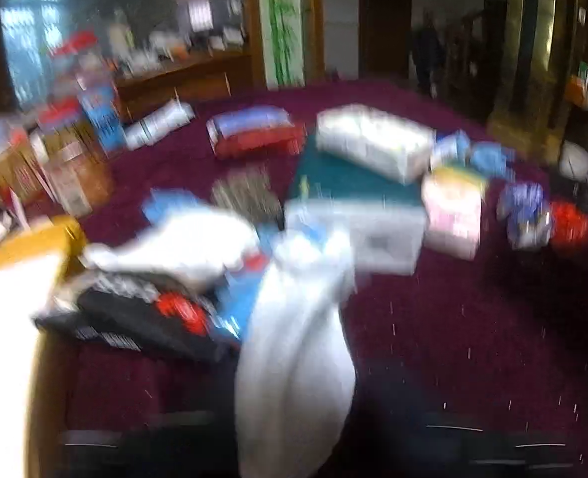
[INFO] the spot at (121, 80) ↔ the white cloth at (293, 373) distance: 48.8 inches.
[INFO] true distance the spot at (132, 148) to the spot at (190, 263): 16.6 inches.
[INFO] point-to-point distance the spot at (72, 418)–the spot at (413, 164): 10.6 inches.
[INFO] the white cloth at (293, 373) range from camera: 3.3 inches.
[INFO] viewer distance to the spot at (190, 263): 5.5 inches.
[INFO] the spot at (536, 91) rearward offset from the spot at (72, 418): 47.9 inches.
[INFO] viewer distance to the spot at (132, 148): 17.9 inches.
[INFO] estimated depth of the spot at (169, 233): 6.3 inches.
